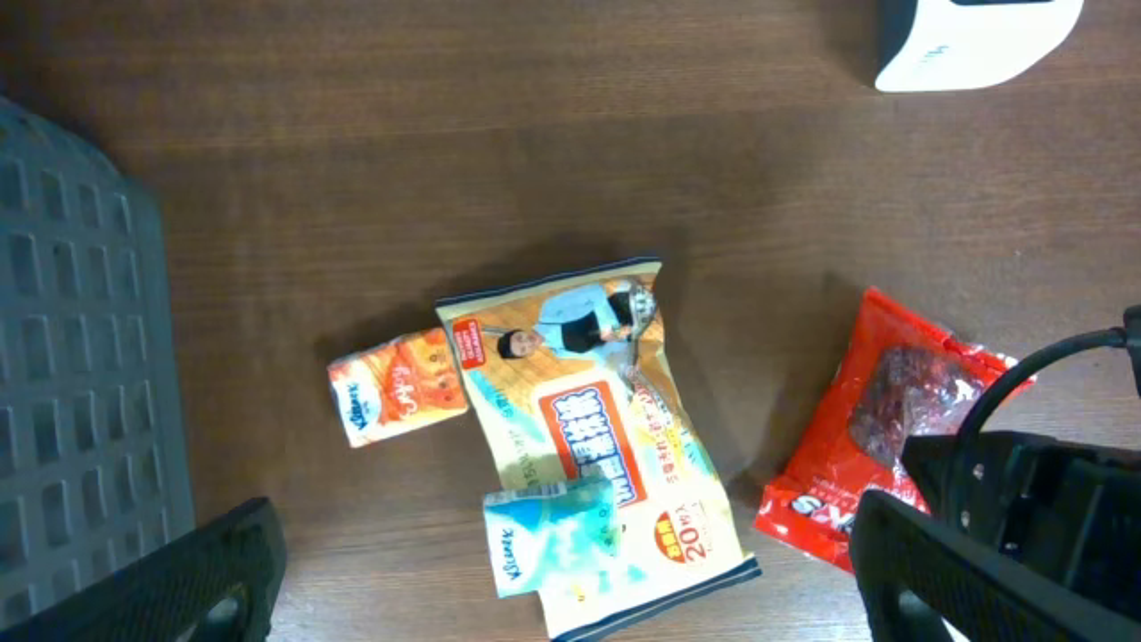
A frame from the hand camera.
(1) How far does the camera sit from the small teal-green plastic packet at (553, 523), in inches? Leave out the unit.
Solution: 12.4
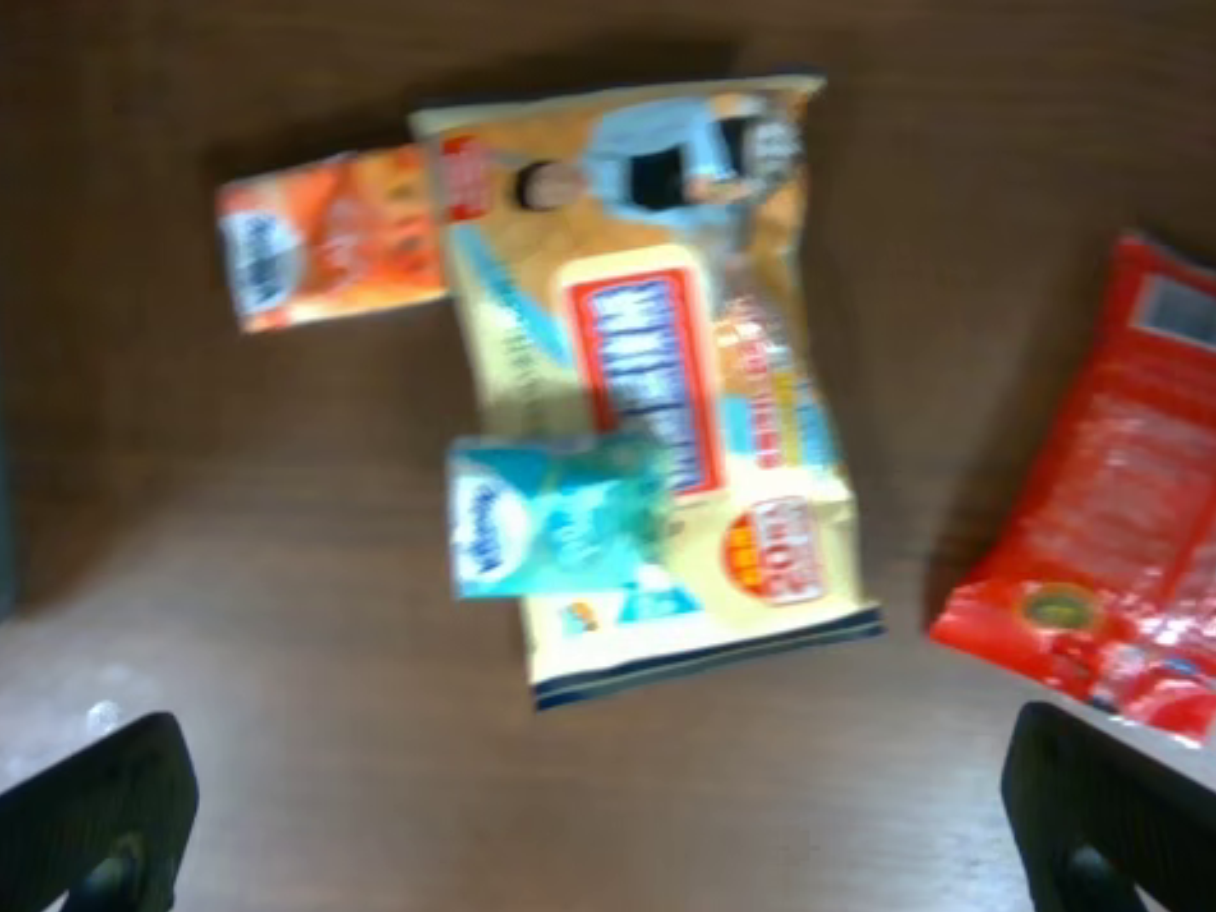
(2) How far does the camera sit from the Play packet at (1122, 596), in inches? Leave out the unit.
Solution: 12.1
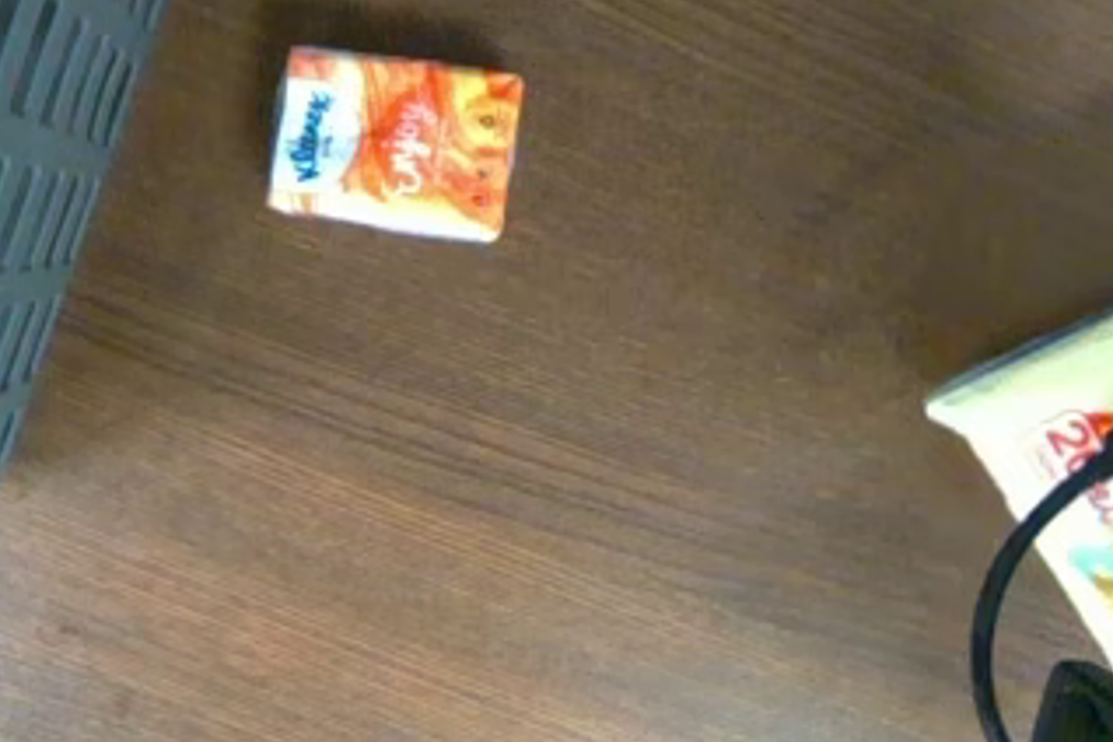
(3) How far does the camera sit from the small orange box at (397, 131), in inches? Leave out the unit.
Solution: 14.1
